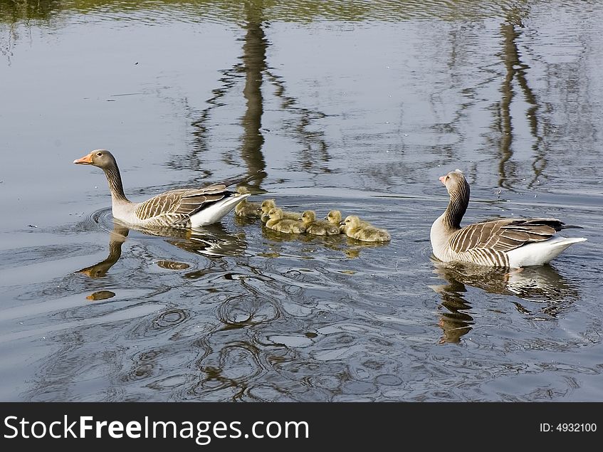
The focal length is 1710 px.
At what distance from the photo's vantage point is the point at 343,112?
2853 centimetres

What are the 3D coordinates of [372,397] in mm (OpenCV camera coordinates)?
(467, 1125, 11234)

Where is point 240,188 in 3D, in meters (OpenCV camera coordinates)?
(-0.76, -0.47, 21.47)

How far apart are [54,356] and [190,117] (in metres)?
15.6

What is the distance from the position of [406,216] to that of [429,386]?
8.37 metres

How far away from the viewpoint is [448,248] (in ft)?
56.1

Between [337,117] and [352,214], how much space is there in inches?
313

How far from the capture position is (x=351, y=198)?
21.0 metres

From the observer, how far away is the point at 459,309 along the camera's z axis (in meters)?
14.4

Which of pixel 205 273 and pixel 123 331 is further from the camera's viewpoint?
pixel 205 273

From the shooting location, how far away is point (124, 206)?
20.1 meters

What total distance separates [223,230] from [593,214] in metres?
4.23

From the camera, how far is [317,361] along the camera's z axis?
1224 cm

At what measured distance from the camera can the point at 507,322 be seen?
13.7 metres

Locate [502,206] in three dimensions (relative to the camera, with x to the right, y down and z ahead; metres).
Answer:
(2.36, -0.23, 20.11)

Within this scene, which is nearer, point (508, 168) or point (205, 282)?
point (205, 282)

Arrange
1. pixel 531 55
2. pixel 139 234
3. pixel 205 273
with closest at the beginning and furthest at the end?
pixel 205 273, pixel 139 234, pixel 531 55

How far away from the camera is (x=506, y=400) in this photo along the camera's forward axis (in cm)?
1109

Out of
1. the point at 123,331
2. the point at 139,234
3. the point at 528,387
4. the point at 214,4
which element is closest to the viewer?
the point at 528,387

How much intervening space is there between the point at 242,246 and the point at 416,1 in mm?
29390

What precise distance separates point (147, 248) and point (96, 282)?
8.55 ft

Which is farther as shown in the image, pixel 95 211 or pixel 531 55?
pixel 531 55

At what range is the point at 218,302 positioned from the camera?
14539 mm
